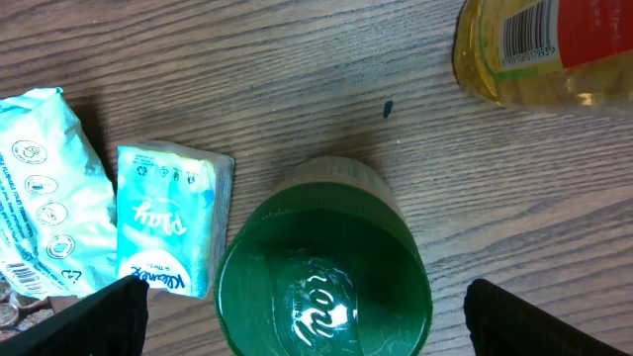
Query: Could you tell me how far to the left or right the yellow bottle @ 544,49 is from the fingers?
Result: Right 64 mm
Query: How far must I translate sideways so my jaws align with the green-lidded jar @ 323,291?
Result: Right 3 mm
